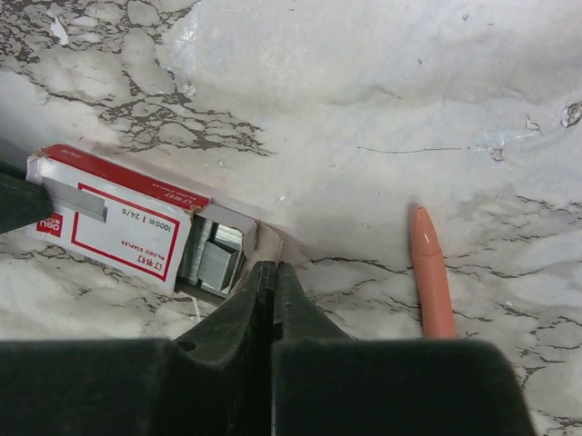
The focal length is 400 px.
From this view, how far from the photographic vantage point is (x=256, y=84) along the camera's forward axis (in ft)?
0.47

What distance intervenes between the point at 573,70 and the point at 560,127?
0.058 ft

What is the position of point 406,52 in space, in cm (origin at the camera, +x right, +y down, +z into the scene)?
(3.8, -5.5, 13.0)

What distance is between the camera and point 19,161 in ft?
0.56

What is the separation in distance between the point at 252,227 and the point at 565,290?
11.9cm

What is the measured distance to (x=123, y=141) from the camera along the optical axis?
0.519ft

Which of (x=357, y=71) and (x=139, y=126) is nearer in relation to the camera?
(x=357, y=71)

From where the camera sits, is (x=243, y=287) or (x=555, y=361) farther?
(x=555, y=361)

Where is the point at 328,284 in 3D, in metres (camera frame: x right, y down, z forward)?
(0.015, 0.027, 0.162)

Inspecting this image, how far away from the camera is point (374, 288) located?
15.8 cm

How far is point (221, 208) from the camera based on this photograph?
158mm

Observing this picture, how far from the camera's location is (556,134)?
0.13 meters

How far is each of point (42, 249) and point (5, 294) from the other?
0.126ft

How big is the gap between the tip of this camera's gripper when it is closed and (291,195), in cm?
2.9

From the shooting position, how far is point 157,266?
156 mm

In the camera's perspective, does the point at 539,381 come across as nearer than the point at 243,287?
No

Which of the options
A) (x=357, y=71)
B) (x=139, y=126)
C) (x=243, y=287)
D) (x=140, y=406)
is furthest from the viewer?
(x=139, y=126)

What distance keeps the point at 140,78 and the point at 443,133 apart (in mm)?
113

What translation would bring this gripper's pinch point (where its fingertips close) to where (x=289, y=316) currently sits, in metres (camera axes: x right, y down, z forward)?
(0.005, 0.003, -0.059)

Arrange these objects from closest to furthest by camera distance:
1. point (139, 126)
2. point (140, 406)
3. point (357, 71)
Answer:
point (140, 406) < point (357, 71) < point (139, 126)

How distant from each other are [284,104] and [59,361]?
0.404 feet

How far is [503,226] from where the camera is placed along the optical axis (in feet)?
0.47

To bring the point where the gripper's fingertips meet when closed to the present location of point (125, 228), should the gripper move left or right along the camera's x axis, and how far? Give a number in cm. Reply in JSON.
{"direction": "left", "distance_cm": 5.9}

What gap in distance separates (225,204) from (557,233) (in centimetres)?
12.3

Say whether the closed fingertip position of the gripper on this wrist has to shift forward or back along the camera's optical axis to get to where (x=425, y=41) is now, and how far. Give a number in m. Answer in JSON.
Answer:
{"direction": "back", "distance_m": 0.021}

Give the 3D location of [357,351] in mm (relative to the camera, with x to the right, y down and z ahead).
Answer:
(6, 11, 33)

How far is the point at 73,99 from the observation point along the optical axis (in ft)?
0.51
